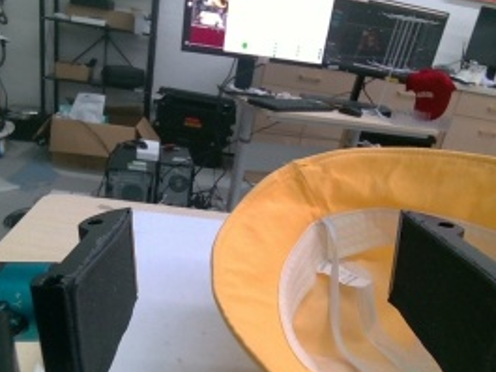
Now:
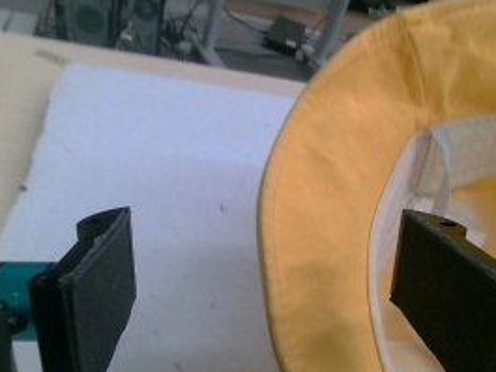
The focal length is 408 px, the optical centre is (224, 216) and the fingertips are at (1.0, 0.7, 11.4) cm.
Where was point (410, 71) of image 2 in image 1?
[304, 189]
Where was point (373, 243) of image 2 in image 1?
[284, 274]
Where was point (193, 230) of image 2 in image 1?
[194, 295]
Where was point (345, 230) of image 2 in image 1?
[263, 262]
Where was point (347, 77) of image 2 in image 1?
[267, 192]
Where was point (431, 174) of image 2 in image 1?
[330, 246]
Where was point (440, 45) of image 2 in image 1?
[317, 175]
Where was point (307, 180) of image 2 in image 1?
[242, 237]
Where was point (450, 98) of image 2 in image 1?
[330, 201]
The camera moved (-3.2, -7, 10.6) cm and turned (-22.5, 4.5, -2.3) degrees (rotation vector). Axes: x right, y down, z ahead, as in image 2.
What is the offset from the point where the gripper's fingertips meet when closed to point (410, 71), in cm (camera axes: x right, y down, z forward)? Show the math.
Same point in image 1: (304, 189)
Lens distortion: small
Without the rotation = (304, 189) rotated by (22.5, -4.5, 2.3) degrees = (282, 19)
Parallax in x = 282 - 410 = -128 px
Pixels from centre = 282 - 224 = 58 px
Depth = (focal length × move right - pixels from centre × move ahead) / parallax = (408 × (-3.2) - 58 × 10.6) / (-128) = (-1305.6 - 614.8) / (-128) = -1920.4 / (-128) = 15.0 cm
Right of the camera = (x - centre x) × depth / focal length = (410 - 224) × 15.0 / 408 = 6.8 cm
Down from the camera = (y - centre y) × depth / focal length = (71 - 216) × 15.0 / 408 = -5.3 cm
From the fingertips = (right, down, depth) - fingertips = (6.8, -5.3, 15.0) - (1.0, 0.7, 11.4) = (5.8, -6.0, 3.6) cm
Between the fingers? no
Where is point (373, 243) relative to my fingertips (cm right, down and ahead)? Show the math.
Same point in image 1: (284, 274)
Lens distortion: small
Without the rotation = (284, 274) rotated by (22.5, -4.5, 2.3) degrees = (253, 113)
Parallax in y = 113 - 243 = -130 px
Pixels from centre = 113 - 216 = -103 px
Depth = (focal length × move down - pixels from centre × move ahead) / parallax = (408 × (-7) - (-103) × 10.6) / (-130) = (-2856 - (-1091.8)) / (-130) = -1764.2 / (-130) = 13.6 cm
Right of the camera = (x - centre x) × depth / focal length = (373 - 224) × 13.6 / 408 = 5.0 cm
Down from the camera = (y - centre y) × depth / focal length = (243 - 216) × 13.6 / 408 = 0.9 cm
From the fingertips = (right, down, depth) - fingertips = (5.0, 0.9, 13.6) - (1.0, 0.7, 11.4) = (4.0, 0.2, 2.2) cm
Between the fingers? no
